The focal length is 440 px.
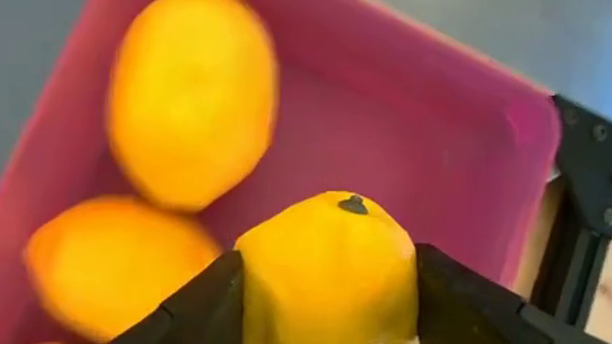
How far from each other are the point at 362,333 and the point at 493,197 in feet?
0.47

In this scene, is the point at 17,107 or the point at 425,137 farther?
the point at 425,137

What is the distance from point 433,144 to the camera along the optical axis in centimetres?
23.9

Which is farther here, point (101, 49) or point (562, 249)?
point (562, 249)

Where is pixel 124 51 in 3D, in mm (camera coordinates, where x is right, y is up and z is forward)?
(-66, 44, 159)

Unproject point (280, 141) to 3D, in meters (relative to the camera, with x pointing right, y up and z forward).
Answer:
(-0.013, 0.015, 0.223)

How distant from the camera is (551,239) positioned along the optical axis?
0.826ft

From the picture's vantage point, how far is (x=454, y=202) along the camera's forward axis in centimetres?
23.0

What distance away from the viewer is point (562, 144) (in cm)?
24.5

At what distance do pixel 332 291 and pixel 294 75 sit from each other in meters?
0.16

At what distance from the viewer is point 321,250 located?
9.0 centimetres

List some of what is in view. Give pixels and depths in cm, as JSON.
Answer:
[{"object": "orange fruits", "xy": [191, 93], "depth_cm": 15.3}, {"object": "yellow lemon-like fruit", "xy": [327, 311], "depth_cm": 8.5}]

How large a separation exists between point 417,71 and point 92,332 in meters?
0.17

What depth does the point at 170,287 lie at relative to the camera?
0.16 metres

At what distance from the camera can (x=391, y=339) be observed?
89 millimetres

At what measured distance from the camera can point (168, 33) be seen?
153 millimetres

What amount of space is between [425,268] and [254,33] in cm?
11.4

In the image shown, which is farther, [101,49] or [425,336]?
[101,49]
